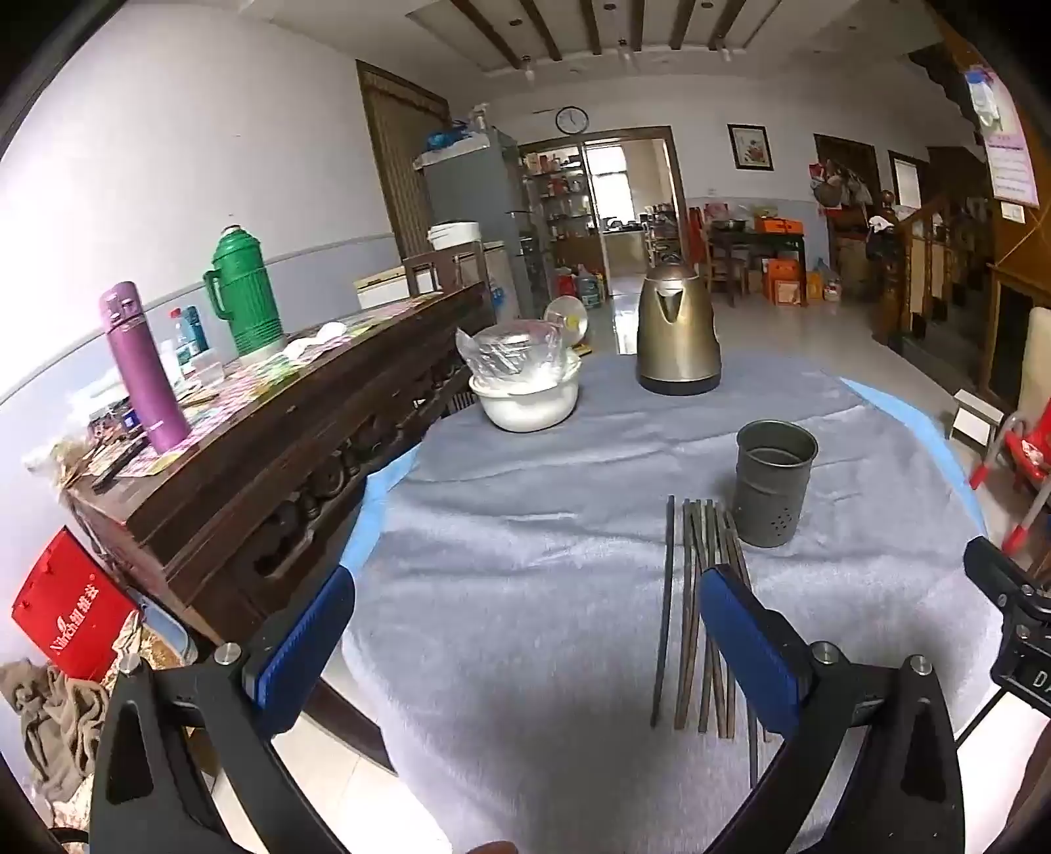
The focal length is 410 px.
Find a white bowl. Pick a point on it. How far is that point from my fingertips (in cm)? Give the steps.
Where the fingertips would meet: at (523, 556), depth ≈ 13.1 cm
White bowl: at (538, 410), depth ≈ 61.7 cm
Forward = object depth - fingertip depth = 61.7 - 13.1 = 48.6 cm
Right of the fingertips ≈ 2.2 cm
Down from the fingertips ≈ -9.6 cm
Distance = sqrt(forward^2 + right^2 + down^2) = sqrt(48.6^2 + 2.2^2 + (-9.6)^2) = 49.6 cm
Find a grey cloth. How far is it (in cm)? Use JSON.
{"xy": [501, 636], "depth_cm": 32.6}
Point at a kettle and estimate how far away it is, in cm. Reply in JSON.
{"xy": [676, 360], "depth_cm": 62.4}
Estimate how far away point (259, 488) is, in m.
0.402
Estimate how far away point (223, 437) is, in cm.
35.1
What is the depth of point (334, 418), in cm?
53.5
